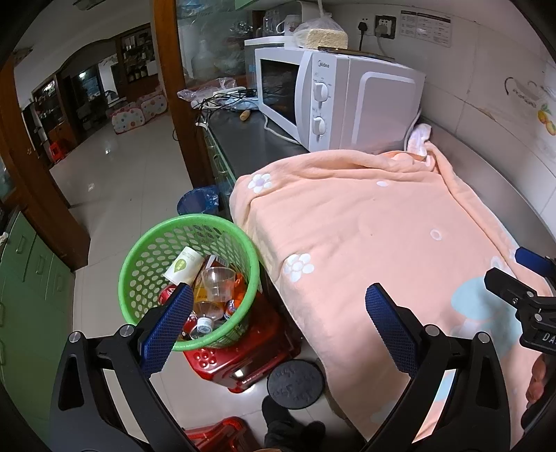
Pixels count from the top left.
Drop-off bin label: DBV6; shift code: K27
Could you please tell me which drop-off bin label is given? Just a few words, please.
Bin label DBV6
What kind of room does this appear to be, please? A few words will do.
A home kitchen
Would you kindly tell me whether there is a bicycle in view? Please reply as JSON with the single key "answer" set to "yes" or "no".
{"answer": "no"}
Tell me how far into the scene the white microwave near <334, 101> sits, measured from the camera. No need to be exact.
0.32 m
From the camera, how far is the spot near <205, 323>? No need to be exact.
0.33 m
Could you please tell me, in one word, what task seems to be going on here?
Sorting
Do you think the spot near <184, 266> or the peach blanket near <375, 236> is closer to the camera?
The peach blanket
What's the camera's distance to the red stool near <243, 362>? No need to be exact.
0.47 m
